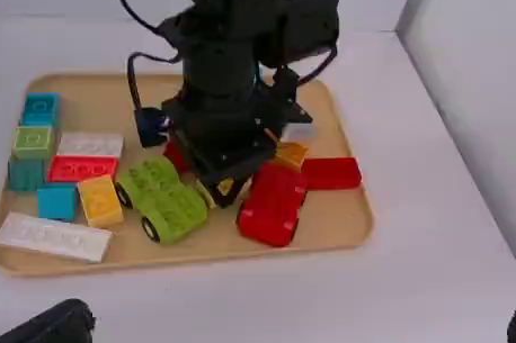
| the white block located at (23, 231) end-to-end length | 0.099 m |
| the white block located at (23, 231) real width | 0.030 m |
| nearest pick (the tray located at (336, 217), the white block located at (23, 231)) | the white block |
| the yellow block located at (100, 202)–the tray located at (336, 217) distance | 0.247 m |
